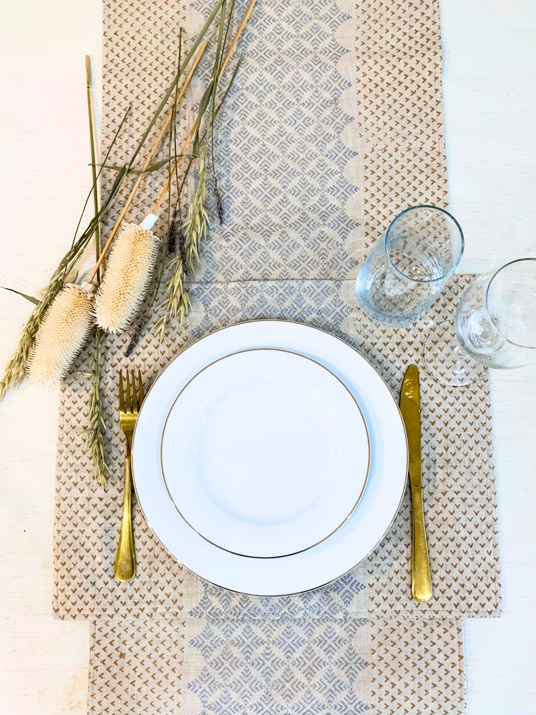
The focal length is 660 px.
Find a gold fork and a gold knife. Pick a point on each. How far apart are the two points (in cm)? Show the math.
Gold fork: pixel (126, 518), depth ≈ 62.0 cm
Gold knife: pixel (415, 482), depth ≈ 61.8 cm
Offset across the image ≈ 27.4 cm
Depth offset = 62.0 - 61.8 = 0.2 cm
Total distance = √(offset across the image² + depth offset²) = √(27.4² + 0.2²) = 27.4 cm
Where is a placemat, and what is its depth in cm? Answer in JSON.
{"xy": [372, 576], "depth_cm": 61.7}
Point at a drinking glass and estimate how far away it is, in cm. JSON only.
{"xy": [409, 266], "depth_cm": 63.7}
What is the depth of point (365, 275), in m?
0.636
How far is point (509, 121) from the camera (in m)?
0.687
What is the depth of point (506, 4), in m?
0.697
